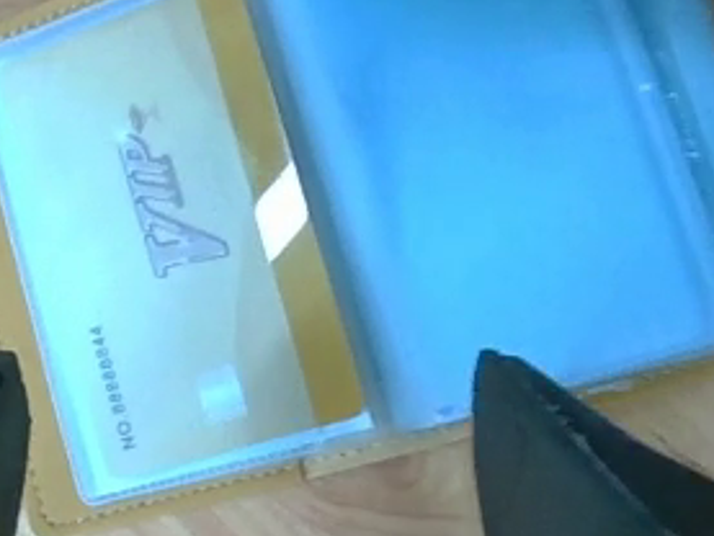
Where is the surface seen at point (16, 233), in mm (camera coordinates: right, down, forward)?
(-68, -7, 215)

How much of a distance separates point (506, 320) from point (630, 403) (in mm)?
27

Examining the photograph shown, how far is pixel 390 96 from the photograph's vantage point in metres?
0.20

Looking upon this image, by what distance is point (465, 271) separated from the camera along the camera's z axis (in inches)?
7.57

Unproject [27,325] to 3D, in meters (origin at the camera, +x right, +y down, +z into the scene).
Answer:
(-0.068, 0.012, 0.223)

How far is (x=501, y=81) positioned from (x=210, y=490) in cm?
9.5

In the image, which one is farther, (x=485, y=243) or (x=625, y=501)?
(x=485, y=243)

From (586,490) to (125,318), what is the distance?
0.13 meters

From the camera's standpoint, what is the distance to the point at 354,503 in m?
0.21

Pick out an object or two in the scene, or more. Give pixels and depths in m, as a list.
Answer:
- gold card [158, 261]: 0.207 m

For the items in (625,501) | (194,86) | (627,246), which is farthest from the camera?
(194,86)

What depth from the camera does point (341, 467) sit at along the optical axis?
205 millimetres

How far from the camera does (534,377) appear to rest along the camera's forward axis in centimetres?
13.4

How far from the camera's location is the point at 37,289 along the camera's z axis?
215 mm

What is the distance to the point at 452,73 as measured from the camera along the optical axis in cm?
19.2

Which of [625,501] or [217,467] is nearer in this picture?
[625,501]

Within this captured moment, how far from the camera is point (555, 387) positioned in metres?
0.13

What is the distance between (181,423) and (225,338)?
0.061ft
